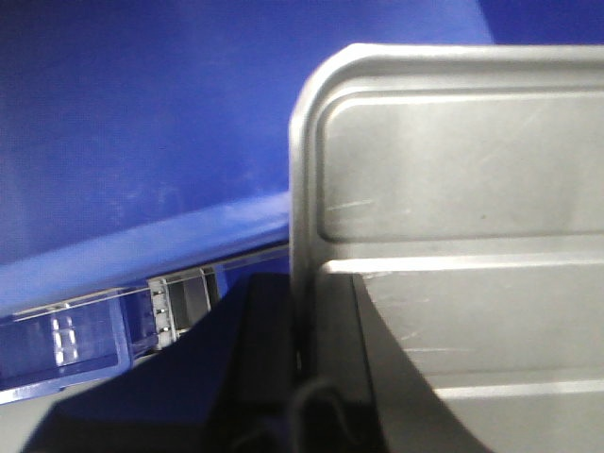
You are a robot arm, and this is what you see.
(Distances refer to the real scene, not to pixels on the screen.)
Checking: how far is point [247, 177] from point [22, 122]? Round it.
About 18 cm.
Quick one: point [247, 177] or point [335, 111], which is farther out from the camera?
Point [247, 177].
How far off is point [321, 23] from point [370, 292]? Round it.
About 26 cm.
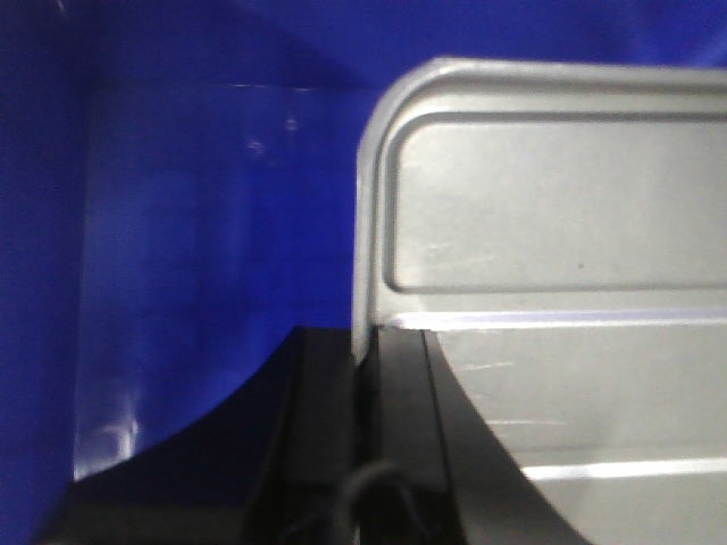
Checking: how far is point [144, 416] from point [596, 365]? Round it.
About 24 cm.
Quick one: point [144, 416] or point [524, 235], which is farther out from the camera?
Point [144, 416].
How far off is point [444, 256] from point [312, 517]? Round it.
About 7 cm.
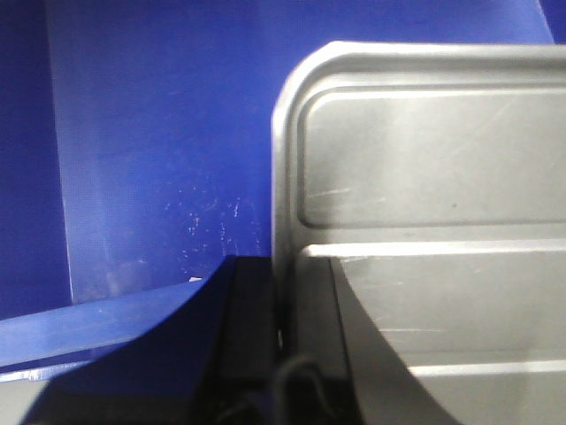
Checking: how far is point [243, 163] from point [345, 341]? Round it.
About 27 cm.
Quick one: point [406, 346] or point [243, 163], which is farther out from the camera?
Point [243, 163].
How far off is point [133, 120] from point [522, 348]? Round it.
About 31 cm.
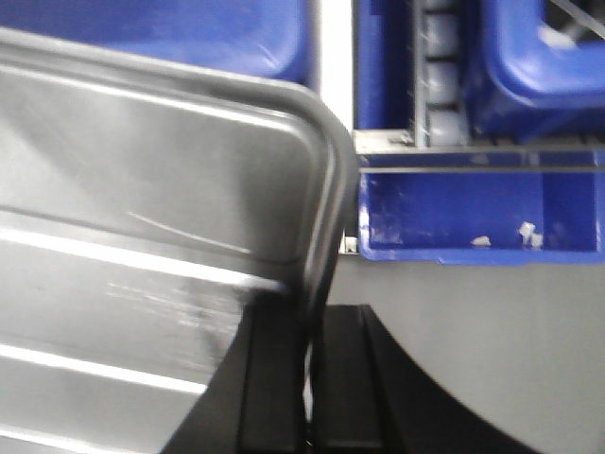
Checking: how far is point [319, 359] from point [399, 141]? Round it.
About 27 cm.
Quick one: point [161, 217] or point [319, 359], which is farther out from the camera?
Point [161, 217].
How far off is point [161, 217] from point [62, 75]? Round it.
About 5 cm.
